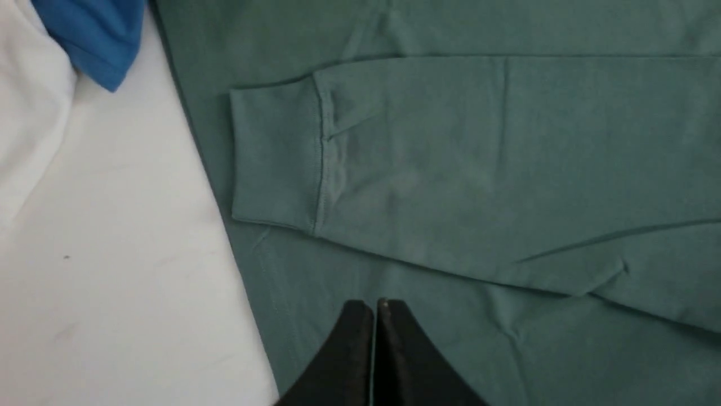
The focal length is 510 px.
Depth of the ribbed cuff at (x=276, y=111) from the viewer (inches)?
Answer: approximately 12.5 inches
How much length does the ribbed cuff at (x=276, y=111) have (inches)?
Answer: approximately 3.4 inches
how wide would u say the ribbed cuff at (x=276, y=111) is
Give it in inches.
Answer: approximately 2.1 inches
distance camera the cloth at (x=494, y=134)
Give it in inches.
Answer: approximately 12.2 inches
